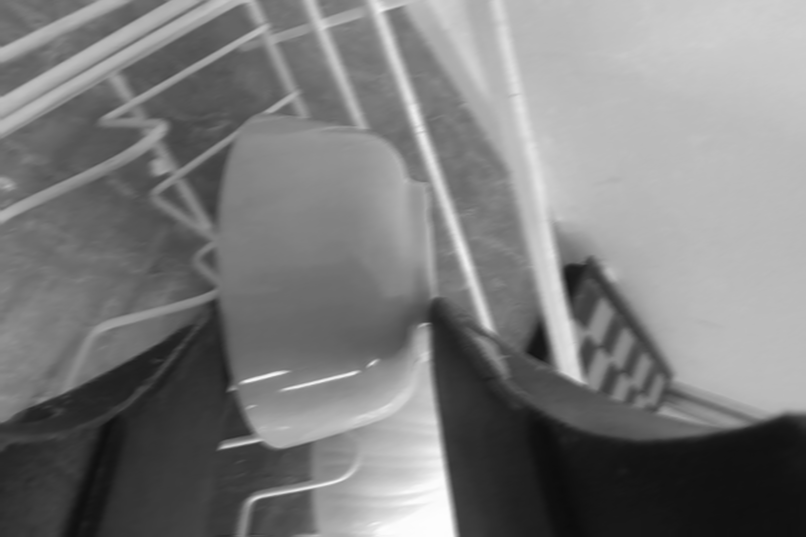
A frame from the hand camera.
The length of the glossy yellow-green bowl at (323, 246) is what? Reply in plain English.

It comes to about 0.085 m.

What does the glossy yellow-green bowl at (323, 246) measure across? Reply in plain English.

Something like 0.057 m.

